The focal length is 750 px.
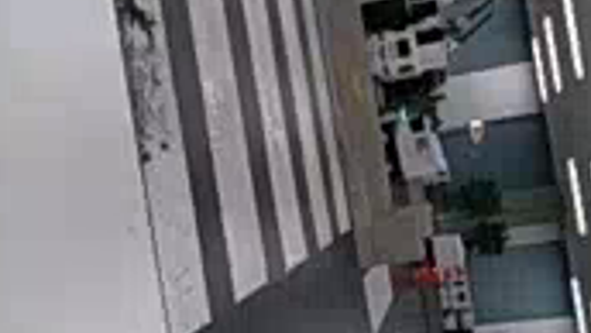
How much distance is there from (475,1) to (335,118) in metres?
7.952

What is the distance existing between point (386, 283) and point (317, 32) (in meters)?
3.132

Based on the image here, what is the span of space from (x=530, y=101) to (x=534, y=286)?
3.449m

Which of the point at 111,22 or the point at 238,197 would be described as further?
the point at 238,197

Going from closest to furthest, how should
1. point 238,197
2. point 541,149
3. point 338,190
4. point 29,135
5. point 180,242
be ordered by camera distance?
1. point 29,135
2. point 180,242
3. point 238,197
4. point 338,190
5. point 541,149

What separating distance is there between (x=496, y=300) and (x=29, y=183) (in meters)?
14.996

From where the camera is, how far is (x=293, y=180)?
4.589m

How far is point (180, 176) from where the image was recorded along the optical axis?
278.2cm

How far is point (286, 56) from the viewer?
5.004 m

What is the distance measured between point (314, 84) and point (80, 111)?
17.480 feet

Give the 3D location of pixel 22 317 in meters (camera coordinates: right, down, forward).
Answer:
(-0.157, 0.087, 0.412)

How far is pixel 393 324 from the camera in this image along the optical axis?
26.996ft

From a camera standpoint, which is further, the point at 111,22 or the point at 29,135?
the point at 111,22

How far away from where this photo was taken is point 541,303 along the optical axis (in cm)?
1448.1

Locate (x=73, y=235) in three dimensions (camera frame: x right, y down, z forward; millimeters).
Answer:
(-149, 46, 484)

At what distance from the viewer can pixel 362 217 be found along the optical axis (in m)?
6.797

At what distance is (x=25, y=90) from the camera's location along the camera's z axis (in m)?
0.456

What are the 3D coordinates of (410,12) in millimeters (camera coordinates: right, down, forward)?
(1355, -1874, 9344)

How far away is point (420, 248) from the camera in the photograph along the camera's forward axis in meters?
6.605

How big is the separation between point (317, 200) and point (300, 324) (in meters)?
1.251

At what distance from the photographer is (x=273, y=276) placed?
150.96 inches

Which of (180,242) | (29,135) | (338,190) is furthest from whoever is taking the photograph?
(338,190)

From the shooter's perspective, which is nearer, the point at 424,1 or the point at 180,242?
the point at 180,242
